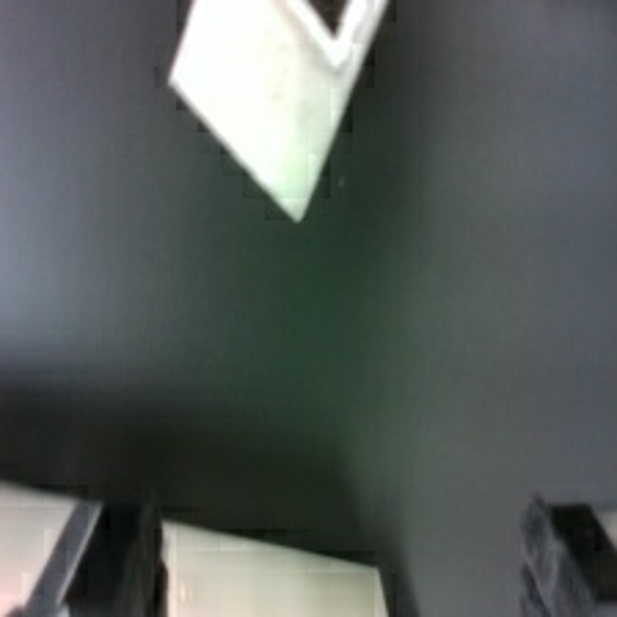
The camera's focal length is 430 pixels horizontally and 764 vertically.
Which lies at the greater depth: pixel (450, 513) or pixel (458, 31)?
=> pixel (450, 513)
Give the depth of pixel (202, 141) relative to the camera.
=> ~0.118 m
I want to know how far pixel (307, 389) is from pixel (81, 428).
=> ~0.068 m
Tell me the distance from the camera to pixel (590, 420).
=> ~0.150 m
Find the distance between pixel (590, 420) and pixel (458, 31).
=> ~0.090 m
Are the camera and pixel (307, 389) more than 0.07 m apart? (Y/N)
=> Y
